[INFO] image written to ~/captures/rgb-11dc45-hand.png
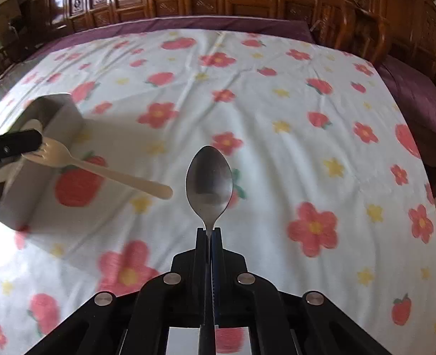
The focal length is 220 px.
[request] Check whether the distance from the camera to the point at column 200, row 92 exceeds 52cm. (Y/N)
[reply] N
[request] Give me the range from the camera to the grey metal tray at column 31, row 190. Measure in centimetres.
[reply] 20.3
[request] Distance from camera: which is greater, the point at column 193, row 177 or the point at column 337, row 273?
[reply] point at column 337, row 273
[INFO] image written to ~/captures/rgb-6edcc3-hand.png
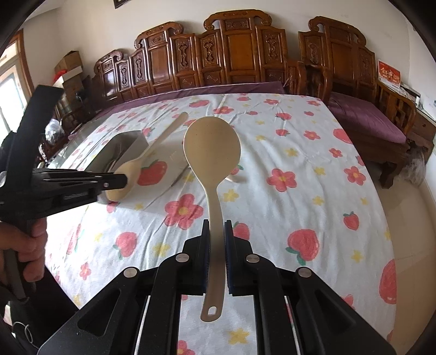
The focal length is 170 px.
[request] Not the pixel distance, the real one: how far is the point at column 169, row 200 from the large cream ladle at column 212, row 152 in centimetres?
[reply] 17.6
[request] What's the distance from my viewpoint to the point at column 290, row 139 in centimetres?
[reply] 36.6
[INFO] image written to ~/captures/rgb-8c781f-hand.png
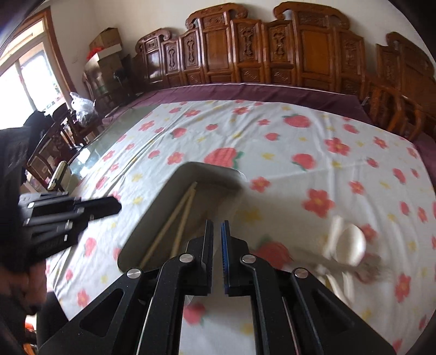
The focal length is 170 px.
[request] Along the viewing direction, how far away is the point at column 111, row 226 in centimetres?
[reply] 29.5
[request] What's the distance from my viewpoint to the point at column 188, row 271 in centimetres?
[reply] 7.2
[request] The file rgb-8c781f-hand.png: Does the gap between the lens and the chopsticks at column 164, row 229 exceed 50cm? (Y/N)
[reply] N
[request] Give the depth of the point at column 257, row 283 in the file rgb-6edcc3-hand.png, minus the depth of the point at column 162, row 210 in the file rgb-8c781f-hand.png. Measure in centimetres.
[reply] -20.0
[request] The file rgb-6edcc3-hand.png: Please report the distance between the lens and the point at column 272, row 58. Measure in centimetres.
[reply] 93.1
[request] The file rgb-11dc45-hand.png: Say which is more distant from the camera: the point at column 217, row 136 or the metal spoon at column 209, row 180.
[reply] point at column 217, row 136
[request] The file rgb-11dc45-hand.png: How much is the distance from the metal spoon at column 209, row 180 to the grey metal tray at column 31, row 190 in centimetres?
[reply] 24.0
